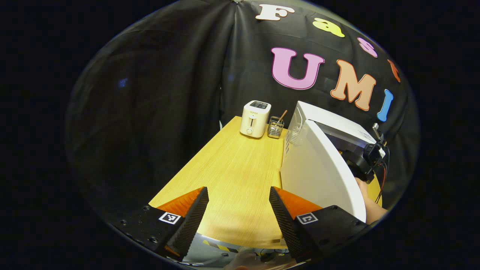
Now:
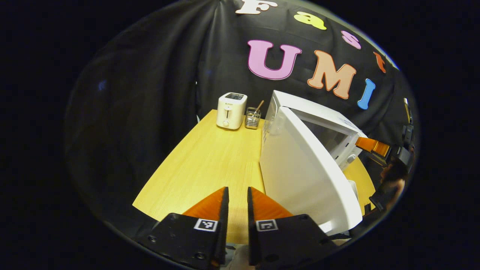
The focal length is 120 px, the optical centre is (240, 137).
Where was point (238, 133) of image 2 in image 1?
[261, 142]
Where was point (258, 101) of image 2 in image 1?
[282, 110]
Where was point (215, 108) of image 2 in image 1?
[239, 115]
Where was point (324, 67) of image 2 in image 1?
[347, 78]
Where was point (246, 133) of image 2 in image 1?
[268, 142]
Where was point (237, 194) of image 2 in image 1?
[256, 201]
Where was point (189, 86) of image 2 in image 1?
[213, 92]
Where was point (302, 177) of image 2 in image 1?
[321, 190]
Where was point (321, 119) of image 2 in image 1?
[342, 132]
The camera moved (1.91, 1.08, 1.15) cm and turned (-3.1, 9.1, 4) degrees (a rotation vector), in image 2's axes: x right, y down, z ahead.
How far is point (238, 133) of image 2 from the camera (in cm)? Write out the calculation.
Same point in image 1: (261, 142)
Lens distortion: small
With the camera's turn undone = (261, 142) rotated by (3.1, -9.1, -4) degrees = (242, 135)
Disparity in x = 242 − 238 = 4 px, too small to triangulate
Depth by eye ≈ 57.4 cm
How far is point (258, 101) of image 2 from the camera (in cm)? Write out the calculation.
Same point in image 1: (282, 110)
Lens distortion: too large to triangulate
Depth by eye ≈ 73.1 cm
